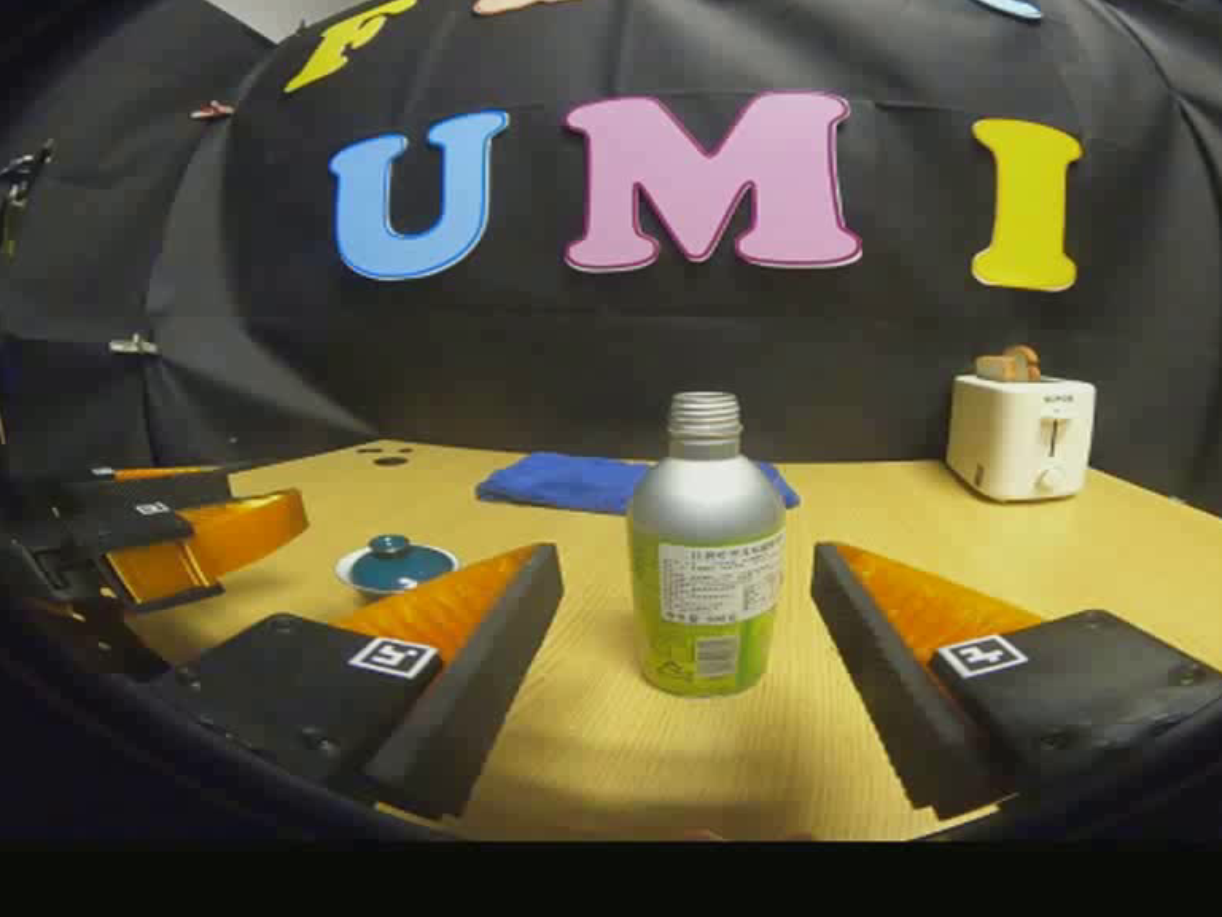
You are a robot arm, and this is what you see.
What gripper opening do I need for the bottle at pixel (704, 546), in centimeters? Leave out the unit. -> 6.4
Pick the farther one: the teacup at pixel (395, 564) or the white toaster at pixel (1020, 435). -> white toaster
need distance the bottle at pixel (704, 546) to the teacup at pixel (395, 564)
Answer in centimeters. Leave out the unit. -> 20.7
